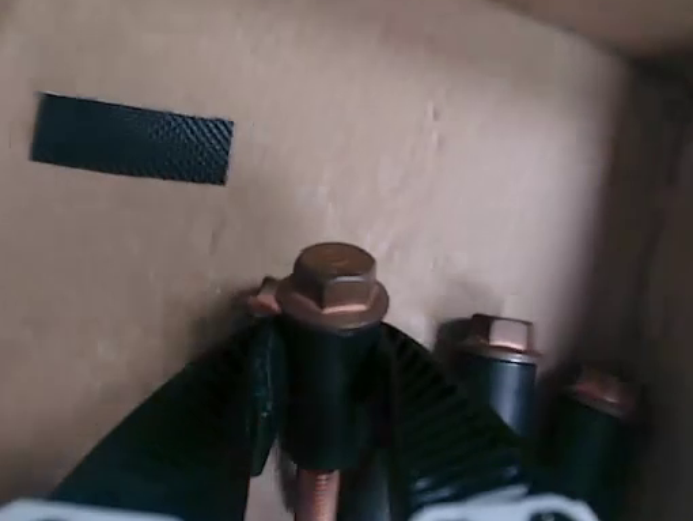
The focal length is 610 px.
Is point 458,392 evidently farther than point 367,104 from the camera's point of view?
No

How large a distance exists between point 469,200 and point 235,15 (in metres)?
0.082

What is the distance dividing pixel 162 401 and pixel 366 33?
11.5 cm

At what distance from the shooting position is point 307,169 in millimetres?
166

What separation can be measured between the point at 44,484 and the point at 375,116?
127 mm

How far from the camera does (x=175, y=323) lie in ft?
0.523

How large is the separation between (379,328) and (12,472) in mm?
101

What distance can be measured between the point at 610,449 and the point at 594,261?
0.050m

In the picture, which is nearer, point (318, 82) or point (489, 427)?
point (489, 427)

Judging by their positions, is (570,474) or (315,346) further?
(570,474)

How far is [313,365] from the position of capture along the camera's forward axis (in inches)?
4.89

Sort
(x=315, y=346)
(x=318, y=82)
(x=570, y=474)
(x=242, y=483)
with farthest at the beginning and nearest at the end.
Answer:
(x=318, y=82) > (x=570, y=474) > (x=315, y=346) > (x=242, y=483)

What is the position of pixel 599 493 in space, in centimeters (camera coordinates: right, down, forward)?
(6.0, 5.5, 14.5)

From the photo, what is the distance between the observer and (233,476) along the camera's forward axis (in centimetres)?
9.0

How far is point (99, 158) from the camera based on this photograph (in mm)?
163

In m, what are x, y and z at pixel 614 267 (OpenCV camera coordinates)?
(0.074, 0.002, 0.169)

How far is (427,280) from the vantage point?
16.5 centimetres

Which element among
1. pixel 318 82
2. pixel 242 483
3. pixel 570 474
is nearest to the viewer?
pixel 242 483

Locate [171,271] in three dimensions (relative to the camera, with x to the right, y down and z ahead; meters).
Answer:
(-0.046, 0.003, 0.161)

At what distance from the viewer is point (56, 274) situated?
0.522ft

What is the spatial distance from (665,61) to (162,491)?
6.61 inches

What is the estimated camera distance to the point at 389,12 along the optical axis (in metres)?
0.170

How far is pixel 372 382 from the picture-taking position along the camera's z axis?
0.427 ft
